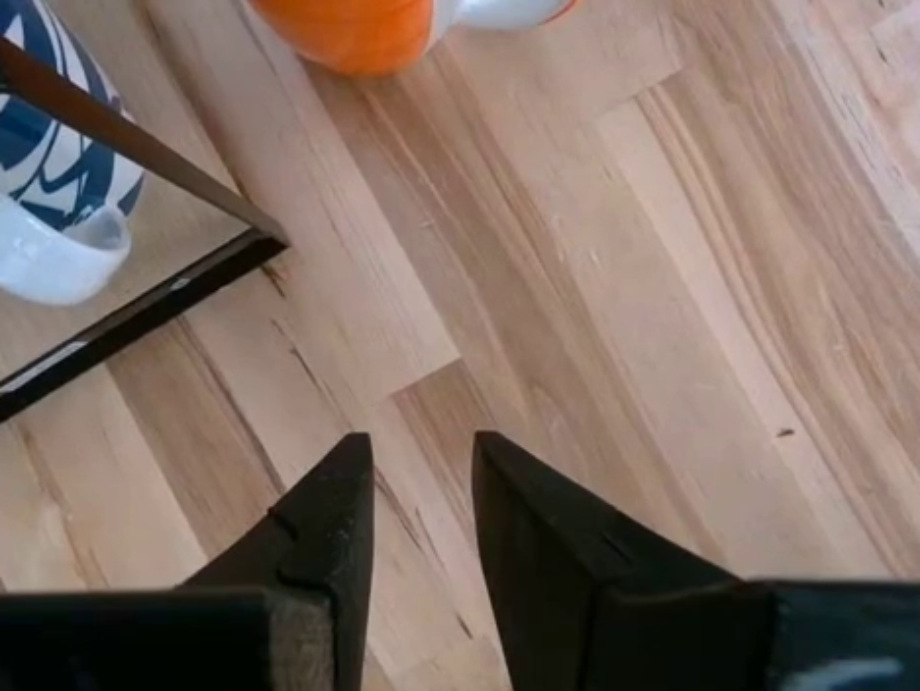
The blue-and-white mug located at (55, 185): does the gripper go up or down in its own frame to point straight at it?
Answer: Up
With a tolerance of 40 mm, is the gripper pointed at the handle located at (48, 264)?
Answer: No
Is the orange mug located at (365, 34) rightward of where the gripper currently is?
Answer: No
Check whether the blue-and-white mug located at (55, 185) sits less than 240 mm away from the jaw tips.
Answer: Yes
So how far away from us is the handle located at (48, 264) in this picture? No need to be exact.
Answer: About 132 mm
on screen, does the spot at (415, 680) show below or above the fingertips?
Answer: Below
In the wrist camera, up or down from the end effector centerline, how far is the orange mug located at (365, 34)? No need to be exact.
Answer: Up by 78 mm
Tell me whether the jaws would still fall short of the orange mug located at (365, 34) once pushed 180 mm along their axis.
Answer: No
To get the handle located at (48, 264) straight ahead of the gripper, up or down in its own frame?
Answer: Up
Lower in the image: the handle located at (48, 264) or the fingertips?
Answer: The fingertips
